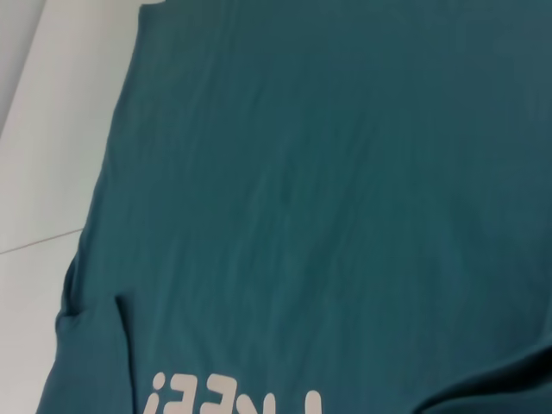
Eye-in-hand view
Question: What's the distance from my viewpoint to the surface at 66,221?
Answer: 62.6 centimetres

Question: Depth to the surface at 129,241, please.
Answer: 52.7 centimetres

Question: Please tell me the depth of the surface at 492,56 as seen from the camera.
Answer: 34.9 centimetres

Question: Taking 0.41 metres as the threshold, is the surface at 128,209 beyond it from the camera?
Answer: yes

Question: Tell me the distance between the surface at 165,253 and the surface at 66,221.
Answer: 20.6 centimetres

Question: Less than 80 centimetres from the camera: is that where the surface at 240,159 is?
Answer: yes

